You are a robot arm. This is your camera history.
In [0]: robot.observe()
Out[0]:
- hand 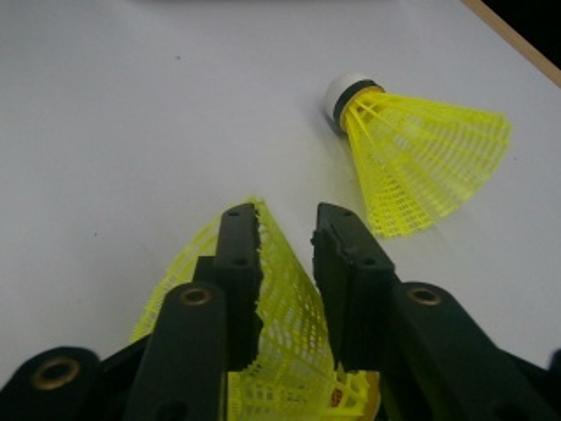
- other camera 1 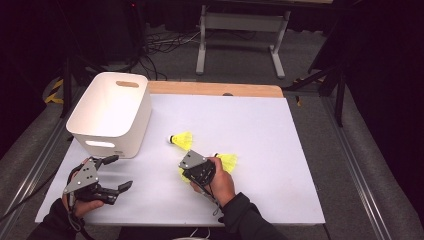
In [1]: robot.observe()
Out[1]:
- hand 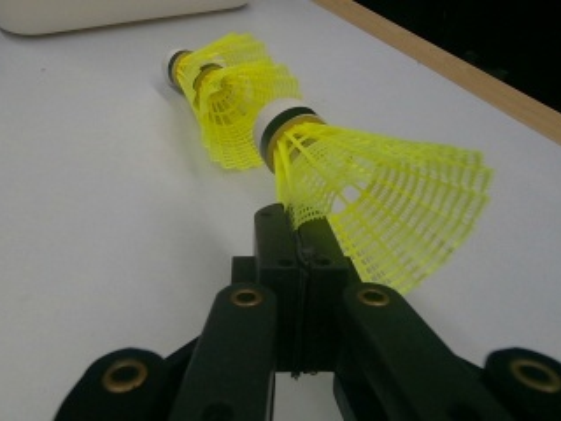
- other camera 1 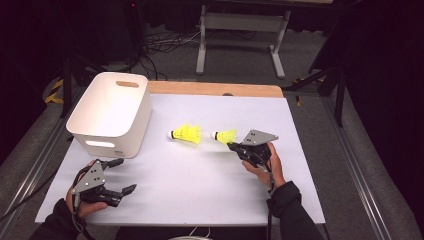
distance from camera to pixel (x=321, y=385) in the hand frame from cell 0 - 0.09 meters
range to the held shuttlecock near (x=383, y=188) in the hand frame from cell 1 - 0.14 meters
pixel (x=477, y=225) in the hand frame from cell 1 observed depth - 0.23 meters
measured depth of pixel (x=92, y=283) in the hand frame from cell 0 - 0.12 meters
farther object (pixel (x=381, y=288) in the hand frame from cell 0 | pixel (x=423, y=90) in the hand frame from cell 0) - pixel (x=423, y=90) in the hand frame from cell 0
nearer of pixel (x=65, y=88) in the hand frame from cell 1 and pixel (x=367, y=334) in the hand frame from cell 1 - pixel (x=367, y=334) in the hand frame from cell 1
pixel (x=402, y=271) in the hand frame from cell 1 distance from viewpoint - 0.14 meters
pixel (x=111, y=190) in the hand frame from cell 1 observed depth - 0.20 meters
